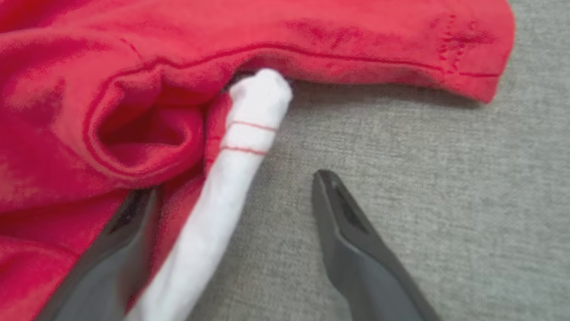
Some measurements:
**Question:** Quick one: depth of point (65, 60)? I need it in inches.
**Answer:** 3.0 in

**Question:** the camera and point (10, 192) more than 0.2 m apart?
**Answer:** no

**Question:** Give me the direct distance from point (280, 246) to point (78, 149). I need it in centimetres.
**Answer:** 5.4 cm

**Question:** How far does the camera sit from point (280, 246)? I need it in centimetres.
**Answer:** 9.7 cm

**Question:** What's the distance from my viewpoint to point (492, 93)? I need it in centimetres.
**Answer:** 11.0 cm

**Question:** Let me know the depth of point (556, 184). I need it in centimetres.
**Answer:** 10.2 cm

